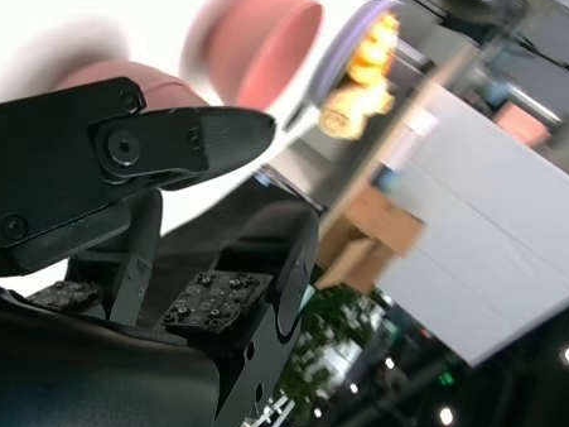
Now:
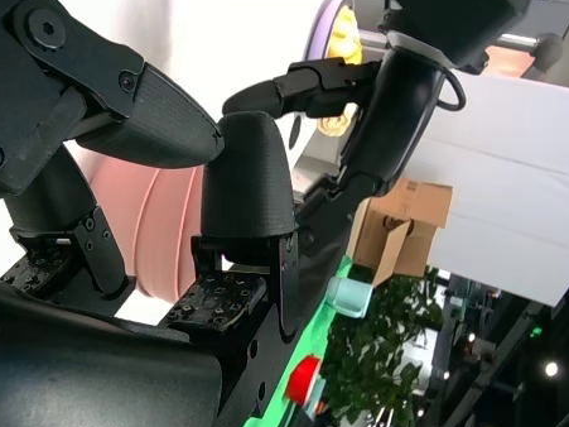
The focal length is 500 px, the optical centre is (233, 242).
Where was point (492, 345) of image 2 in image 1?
[405, 377]
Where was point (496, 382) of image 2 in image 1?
[395, 409]
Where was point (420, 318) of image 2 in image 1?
[351, 331]
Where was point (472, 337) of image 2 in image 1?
[391, 364]
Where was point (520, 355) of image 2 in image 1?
[423, 394]
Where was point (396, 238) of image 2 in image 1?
[357, 250]
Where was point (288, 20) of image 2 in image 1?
[329, 5]
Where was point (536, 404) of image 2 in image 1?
out of view
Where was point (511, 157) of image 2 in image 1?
[489, 217]
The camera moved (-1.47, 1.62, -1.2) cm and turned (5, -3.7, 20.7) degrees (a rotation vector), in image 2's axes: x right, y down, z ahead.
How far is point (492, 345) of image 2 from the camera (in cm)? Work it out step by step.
Same point in image 1: (405, 377)
Lens distortion: small
With the camera's turn undone = (405, 377) rotated by (-5, 3.7, -20.7) degrees = (493, 349)
Shift in y = 349 - 345 = 4 px, too small to triangulate
Estimated depth: about 410.0 cm
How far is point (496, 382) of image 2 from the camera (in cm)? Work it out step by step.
Same point in image 1: (395, 409)
Lens distortion: small
With the camera's turn undone = (395, 409) rotated by (-5, 3.7, -20.7) degrees = (496, 384)
Shift in y = 384 - 382 = 2 px, too small to triangulate
Estimated depth: about 412.8 cm
